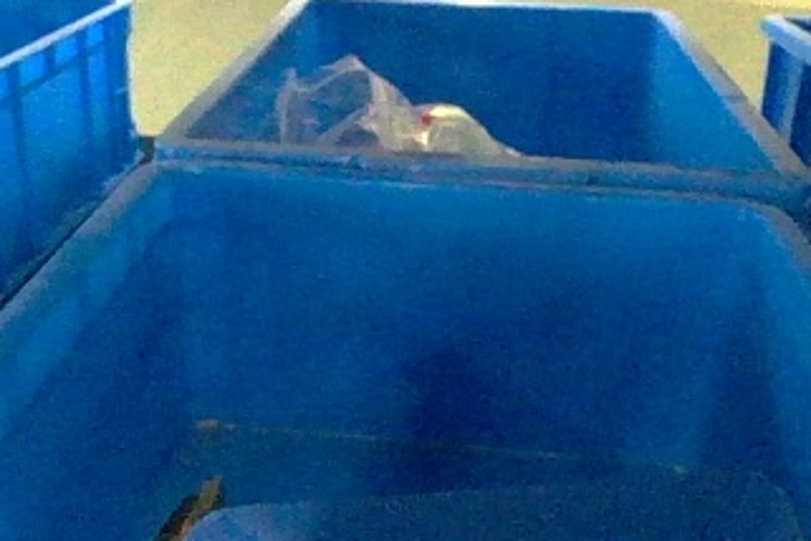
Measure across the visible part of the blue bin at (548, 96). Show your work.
True span ≈ 35.0 cm
Edge pixels: (230, 67), (756, 115)
Span in the image = sqrt((756 - 230)^2 + (115 - 67)^2) = 528 px
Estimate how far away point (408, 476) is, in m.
0.545
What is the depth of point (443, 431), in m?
0.565
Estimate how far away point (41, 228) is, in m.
0.799
